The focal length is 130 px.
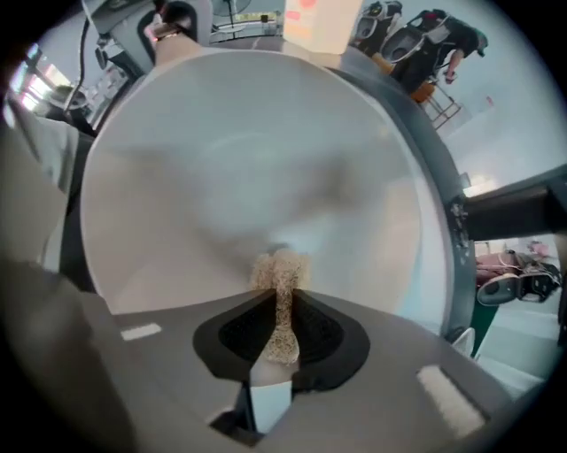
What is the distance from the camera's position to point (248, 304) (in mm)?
76

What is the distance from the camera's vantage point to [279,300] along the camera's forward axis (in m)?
0.100

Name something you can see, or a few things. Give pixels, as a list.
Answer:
- sponge (279, 270)
